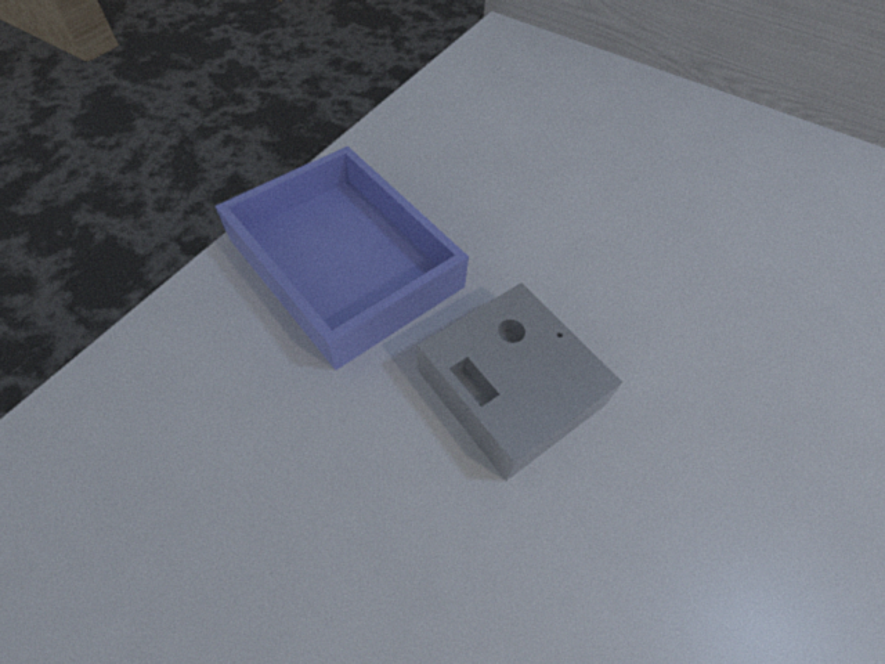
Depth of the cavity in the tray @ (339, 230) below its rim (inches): 1.3
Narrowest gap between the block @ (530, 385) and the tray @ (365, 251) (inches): 1.5
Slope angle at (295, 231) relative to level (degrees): 0
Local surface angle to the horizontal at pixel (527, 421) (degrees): 0
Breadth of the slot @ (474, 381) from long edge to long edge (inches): 0.7
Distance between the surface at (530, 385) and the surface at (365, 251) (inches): 7.9
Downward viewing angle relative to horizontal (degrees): 57
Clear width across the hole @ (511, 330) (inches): 0.8
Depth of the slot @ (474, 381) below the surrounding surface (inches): 0.7
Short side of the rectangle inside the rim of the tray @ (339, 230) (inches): 4.7
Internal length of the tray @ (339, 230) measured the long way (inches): 6.3
